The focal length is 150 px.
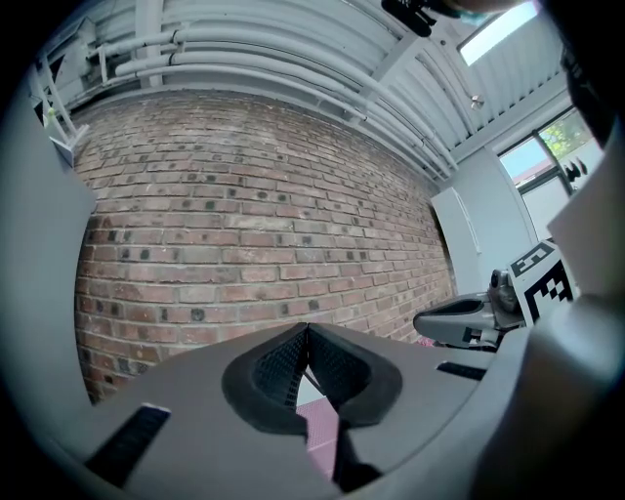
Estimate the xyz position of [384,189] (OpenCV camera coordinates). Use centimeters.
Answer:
(51.3, -43.1, 94.2)

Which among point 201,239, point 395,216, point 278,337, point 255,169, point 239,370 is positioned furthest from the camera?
point 395,216

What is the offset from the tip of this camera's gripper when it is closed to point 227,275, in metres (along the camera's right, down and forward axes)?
(-0.262, 0.023, 0.294)

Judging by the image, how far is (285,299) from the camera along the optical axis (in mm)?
463

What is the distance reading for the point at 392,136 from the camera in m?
1.156

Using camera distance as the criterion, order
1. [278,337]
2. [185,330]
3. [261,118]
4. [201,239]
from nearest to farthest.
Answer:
1. [278,337]
2. [185,330]
3. [201,239]
4. [261,118]

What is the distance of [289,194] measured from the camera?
0.582 m

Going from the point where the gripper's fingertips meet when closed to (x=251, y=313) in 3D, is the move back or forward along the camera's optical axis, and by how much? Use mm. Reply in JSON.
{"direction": "forward", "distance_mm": 293}

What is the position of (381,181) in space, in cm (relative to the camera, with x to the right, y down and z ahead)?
(51.0, -51.2, 96.8)

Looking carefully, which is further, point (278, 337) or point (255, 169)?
point (255, 169)

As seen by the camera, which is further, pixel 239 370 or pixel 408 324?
pixel 408 324

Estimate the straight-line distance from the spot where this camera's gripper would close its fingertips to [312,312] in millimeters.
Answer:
407

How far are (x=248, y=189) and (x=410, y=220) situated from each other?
1.107 meters

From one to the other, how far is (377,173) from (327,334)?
120.0cm

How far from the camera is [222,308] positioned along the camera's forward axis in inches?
14.63

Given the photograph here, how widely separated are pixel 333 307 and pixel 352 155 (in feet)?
3.189

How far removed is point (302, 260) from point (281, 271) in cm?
8.7

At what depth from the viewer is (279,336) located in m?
0.083

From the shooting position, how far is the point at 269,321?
1.371 ft

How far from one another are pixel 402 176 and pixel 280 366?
1679mm

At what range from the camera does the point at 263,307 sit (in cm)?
42.3

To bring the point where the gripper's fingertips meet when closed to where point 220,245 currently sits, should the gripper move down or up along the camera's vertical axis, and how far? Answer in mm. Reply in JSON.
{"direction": "up", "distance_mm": 69}

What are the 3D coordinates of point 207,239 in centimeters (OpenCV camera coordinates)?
(-32.6, -3.4, 40.4)

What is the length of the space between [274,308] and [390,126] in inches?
69.51

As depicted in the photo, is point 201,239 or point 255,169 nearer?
point 201,239

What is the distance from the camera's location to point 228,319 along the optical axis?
0.369 m

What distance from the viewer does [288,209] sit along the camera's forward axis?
0.560 m
